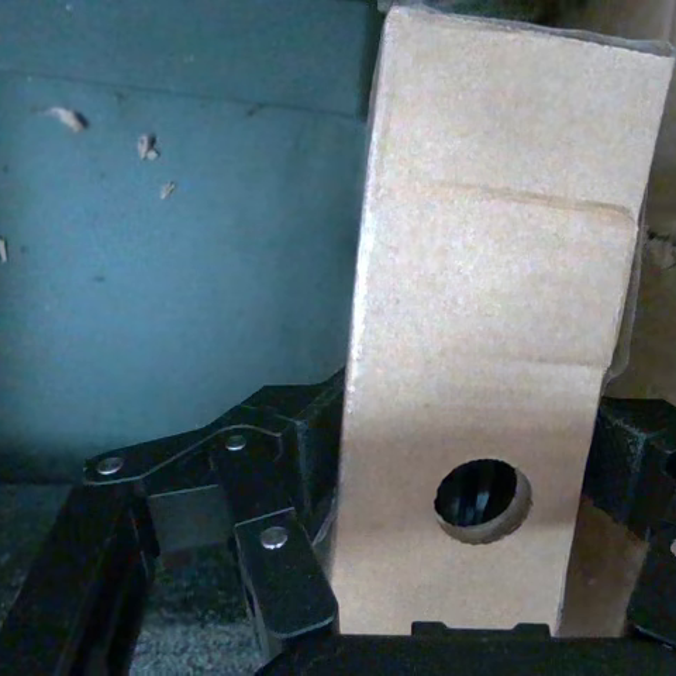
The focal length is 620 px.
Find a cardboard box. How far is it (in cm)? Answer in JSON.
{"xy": [520, 106], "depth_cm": 11.3}
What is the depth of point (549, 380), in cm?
12.6
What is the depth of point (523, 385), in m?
0.13
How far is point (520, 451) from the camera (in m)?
0.13
